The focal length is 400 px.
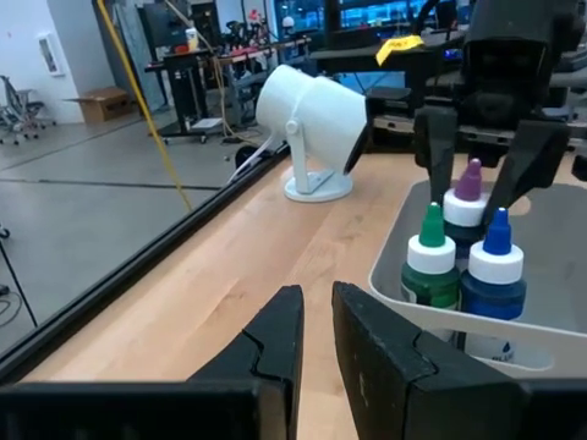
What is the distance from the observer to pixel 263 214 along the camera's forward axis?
0.547m

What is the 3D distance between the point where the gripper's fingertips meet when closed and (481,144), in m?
0.234

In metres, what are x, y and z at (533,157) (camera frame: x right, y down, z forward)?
(0.145, -0.038, 0.245)

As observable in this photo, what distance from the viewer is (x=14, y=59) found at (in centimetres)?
479.0

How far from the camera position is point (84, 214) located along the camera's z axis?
2.642m

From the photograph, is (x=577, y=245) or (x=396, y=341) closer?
(x=396, y=341)

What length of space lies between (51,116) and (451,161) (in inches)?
236.23

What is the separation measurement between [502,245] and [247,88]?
400.0 centimetres

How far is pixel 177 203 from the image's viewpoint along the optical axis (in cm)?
262.5

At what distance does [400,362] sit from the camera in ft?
0.207

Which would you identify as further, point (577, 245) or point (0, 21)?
point (0, 21)

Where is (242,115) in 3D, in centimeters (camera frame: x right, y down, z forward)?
(-49.0, -99.7, 377.6)

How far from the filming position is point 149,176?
3204mm

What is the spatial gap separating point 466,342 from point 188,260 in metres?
0.318

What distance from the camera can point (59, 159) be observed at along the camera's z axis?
4083mm

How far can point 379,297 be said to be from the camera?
23.0 cm

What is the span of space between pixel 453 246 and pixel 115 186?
3.248 m

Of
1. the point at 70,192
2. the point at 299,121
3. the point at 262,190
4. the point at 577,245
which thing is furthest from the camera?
the point at 70,192

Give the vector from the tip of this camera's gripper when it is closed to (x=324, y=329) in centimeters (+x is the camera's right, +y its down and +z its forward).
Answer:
(2.0, 7.1, 22.2)

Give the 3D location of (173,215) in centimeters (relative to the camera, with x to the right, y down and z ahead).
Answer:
(-75.4, -2.6, 244.2)

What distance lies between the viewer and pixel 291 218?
52.9 centimetres

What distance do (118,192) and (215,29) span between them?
1.809 m

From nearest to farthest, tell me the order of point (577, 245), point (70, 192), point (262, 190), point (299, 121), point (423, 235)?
point (423, 235), point (577, 245), point (299, 121), point (262, 190), point (70, 192)

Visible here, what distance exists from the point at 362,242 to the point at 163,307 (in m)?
0.224

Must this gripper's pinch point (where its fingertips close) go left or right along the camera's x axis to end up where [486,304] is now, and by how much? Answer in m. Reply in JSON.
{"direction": "right", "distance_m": 0.102}

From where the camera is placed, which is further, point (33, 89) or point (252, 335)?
point (33, 89)

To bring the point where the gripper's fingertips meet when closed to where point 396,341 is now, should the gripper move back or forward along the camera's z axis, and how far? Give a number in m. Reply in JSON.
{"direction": "back", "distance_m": 0.040}
